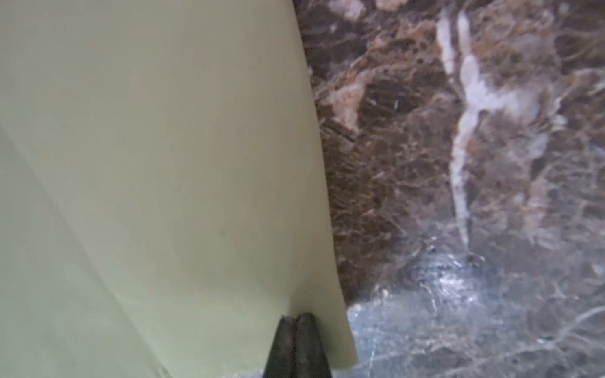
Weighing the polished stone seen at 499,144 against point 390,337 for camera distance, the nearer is the polished stone seen at 499,144.
